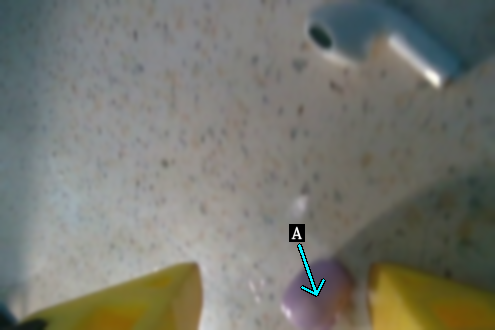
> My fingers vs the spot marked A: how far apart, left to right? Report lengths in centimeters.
Around 0.9 centimeters right.
